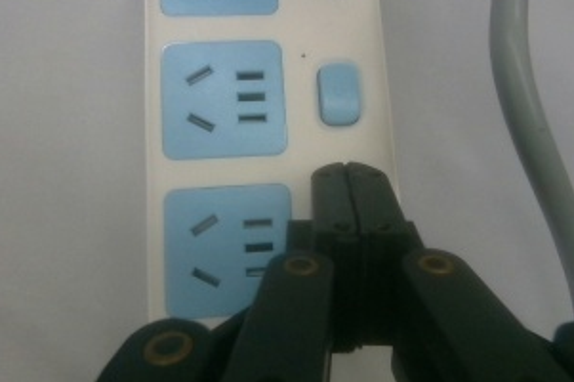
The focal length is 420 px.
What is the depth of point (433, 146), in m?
0.15
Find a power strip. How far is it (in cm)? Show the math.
Location: (267, 102)
Opposite edges: (148, 131), (390, 128)
Size in the image = √((390 − 148)² + (131 − 128)²) = 242 px
Actual size ≈ 6.8 cm
Distance from the camera = focal length × actual size ÷ size in the image = 420 × 6.8 ÷ 242 = 11.8 cm
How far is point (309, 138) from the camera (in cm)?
11.7
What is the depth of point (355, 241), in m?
0.07
